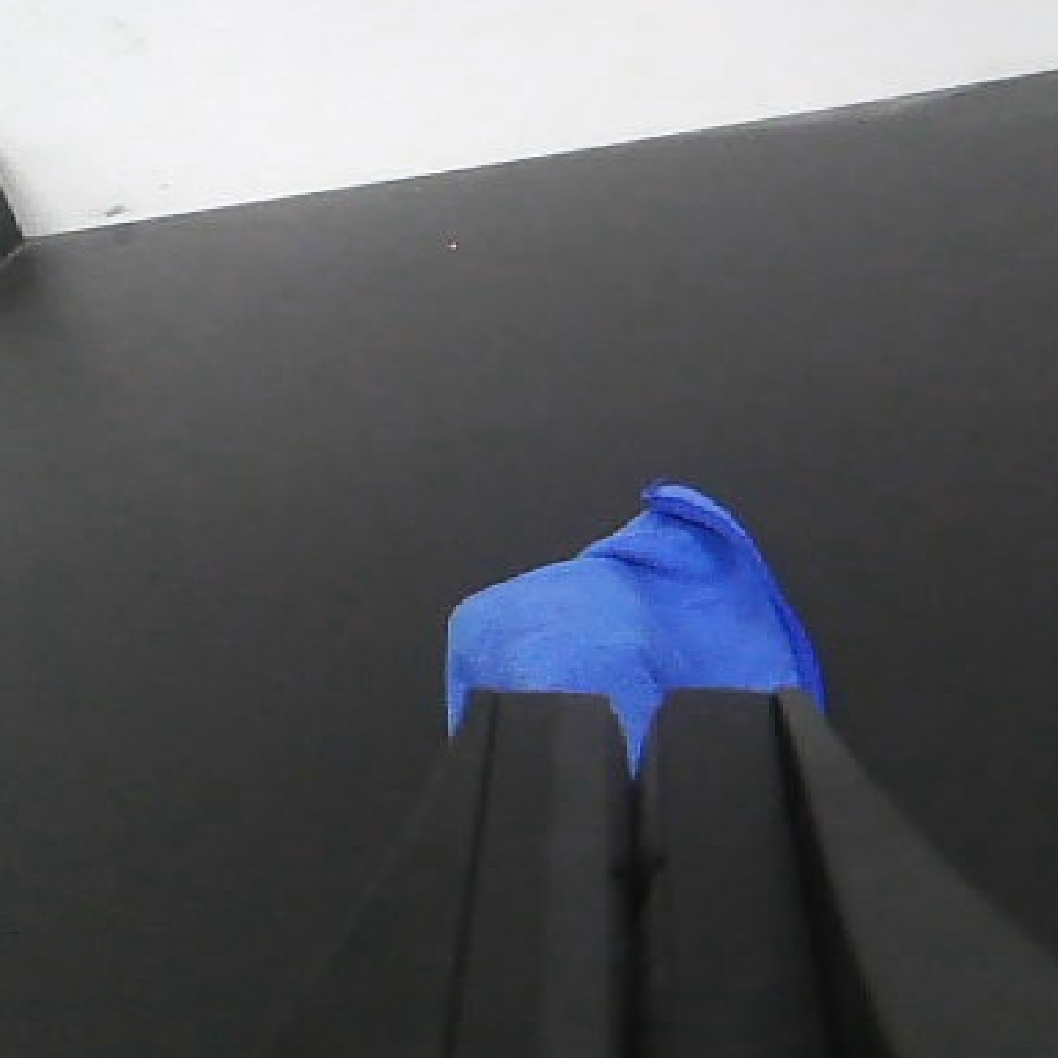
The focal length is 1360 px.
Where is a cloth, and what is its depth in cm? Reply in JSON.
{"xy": [627, 608], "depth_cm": 36.5}
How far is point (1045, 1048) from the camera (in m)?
0.069
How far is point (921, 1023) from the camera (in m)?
0.071
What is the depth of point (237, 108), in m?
0.793
